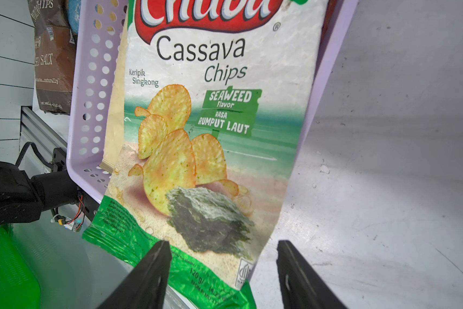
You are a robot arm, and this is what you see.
| the lilac basket at (91, 69) forward distance from tips along the gripper's axis | 16.9 centimeters |
| TCP to the green Chuba bag at (209, 110) along tool axis | 7.4 centimeters |
| lateral gap from the gripper to the green Chuba bag at (209, 110) | 1.2 centimeters left |
| required vertical TCP shift to the green Chuba bag at (209, 110), wrist frame | 4.8 centimeters up |
| jaw alignment to the lilac basket at (91, 69) | 15.9 centimeters left, 6.9 centimeters up |
